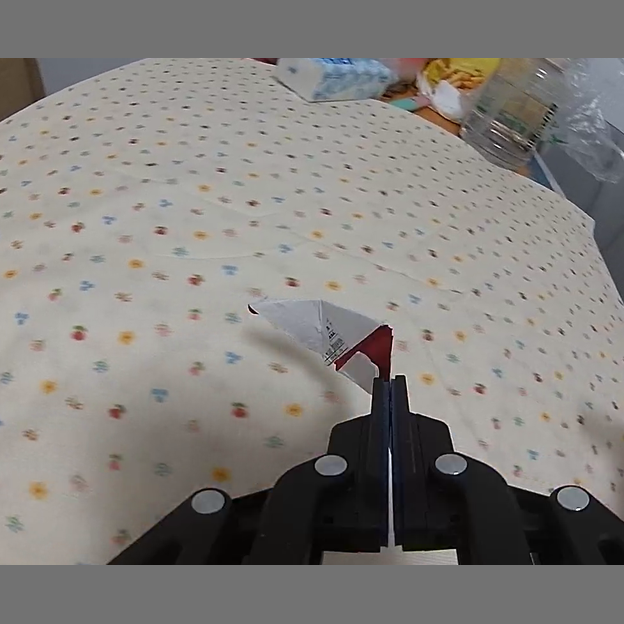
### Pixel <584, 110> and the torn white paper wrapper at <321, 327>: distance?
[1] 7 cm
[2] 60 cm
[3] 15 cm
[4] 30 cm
[2] 60 cm

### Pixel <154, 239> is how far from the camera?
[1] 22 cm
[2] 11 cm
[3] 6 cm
[1] 22 cm

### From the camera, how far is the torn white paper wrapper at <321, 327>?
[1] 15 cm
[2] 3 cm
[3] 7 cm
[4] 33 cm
[1] 15 cm

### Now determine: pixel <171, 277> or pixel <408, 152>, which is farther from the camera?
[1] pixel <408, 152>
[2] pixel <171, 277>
[1] pixel <408, 152>

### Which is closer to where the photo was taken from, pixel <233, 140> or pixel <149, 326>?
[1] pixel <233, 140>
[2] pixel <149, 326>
[2] pixel <149, 326>

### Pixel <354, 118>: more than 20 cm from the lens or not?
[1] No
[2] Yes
[2] Yes

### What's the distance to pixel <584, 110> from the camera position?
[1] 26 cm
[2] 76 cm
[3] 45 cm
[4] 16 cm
[3] 45 cm

